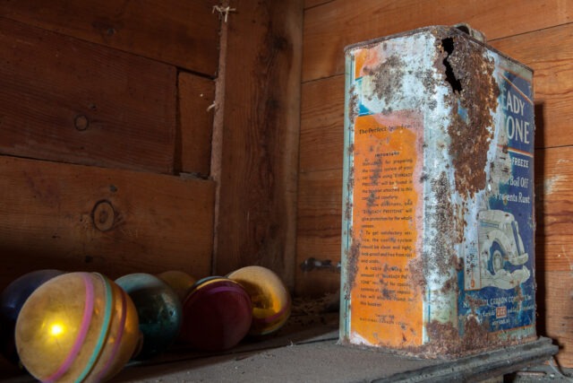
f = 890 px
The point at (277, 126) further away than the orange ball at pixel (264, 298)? yes
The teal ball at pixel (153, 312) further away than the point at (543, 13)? no
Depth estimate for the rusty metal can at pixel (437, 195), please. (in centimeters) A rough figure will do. 67 centimeters
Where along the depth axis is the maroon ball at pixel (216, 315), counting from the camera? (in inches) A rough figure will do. 27 inches
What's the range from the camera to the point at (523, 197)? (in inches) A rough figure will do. 29 inches
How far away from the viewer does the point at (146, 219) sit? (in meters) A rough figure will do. 0.87 meters
